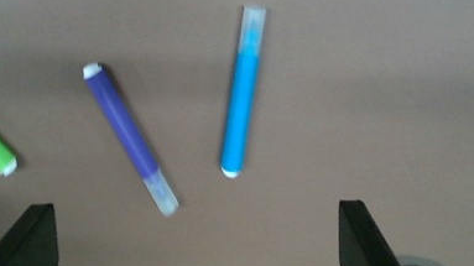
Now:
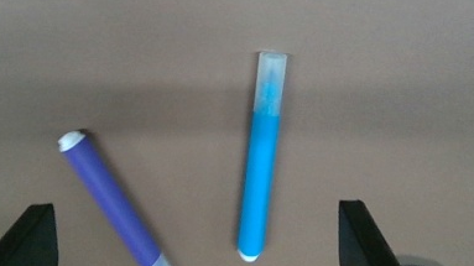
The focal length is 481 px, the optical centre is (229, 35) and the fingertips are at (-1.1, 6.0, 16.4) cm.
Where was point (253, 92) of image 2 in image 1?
[238, 38]
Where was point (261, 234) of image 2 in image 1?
[241, 155]
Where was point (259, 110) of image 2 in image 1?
[242, 52]
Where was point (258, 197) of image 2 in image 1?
[239, 122]
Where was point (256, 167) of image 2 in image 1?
[238, 99]
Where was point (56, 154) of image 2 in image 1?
[79, 80]
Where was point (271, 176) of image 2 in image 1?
[250, 106]
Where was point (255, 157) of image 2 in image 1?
[237, 90]
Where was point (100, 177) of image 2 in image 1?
[114, 100]
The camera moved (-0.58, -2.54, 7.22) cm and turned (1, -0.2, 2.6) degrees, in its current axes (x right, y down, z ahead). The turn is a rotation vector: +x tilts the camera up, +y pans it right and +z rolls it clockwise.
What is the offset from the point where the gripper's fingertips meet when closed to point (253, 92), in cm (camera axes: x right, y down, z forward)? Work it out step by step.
Same point in image 1: (238, 38)
Lens distortion: small
With the camera's turn undone = (238, 38) rotated by (-1, 0.2, -2.6) degrees = (240, 46)
Disparity in y = 46 - 92 = -46 px
Pixels from centre = 46 - 35 = 11 px
Depth = (focal length × move down - pixels from centre × move ahead) / disparity = (481 × (-2.54) - 11 × 7.22) / (-46) = (-1221.74 - 79.42) / (-46) = -1301.16 / (-46) = 28.3 cm
Right of the camera = (x - centre x) × depth / focal length = (253 - 229) × 28.3 / 481 = 1.4 cm
Down from the camera = (y - centre y) × depth / focal length = (92 - 35) × 28.3 / 481 = 3.4 cm
Offset = (right, down, depth) - fingertips = (1.4, 3.4, 28.3) - (-1.1, 6.0, 16.4) = (2.5, -2.6, 11.9) cm
If I closed now, would that point be between the fingertips? no
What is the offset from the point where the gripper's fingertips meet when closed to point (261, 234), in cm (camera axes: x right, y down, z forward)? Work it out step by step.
Same point in image 1: (241, 155)
Lens distortion: small
With the camera's turn undone = (241, 155) rotated by (-1, 0.2, -2.6) degrees = (248, 163)
Disparity in y = 163 - 234 = -71 px
Pixels from centre = 163 - 35 = 128 px
Depth = (focal length × move down - pixels from centre × move ahead) / disparity = (481 × (-2.54) - 128 × 7.22) / (-71) = (-1221.74 - 924.16) / (-71) = -2145.9 / (-71) = 30.2 cm
Right of the camera = (x - centre x) × depth / focal length = (261 - 229) × 30.2 / 481 = 2.0 cm
Down from the camera = (y - centre y) × depth / focal length = (234 - 35) × 30.2 / 481 = 12.5 cm
Offset = (right, down, depth) - fingertips = (2.0, 12.5, 30.2) - (-1.1, 6.0, 16.4) = (3.1, 6.5, 13.8) cm
If I closed now, would that point be between the fingertips? no
